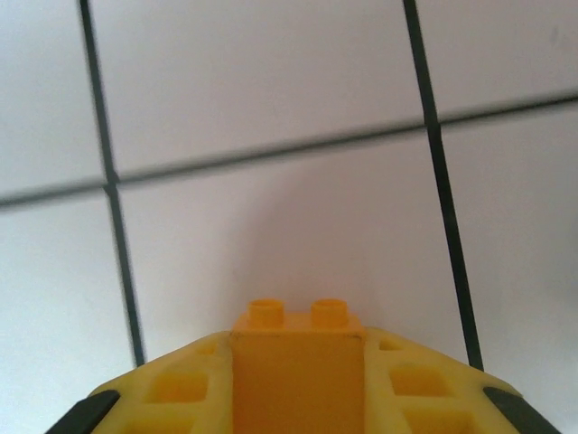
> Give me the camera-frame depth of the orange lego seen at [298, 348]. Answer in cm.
About 7.6 cm from the camera.
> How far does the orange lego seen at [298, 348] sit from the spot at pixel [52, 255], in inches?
~3.4 in
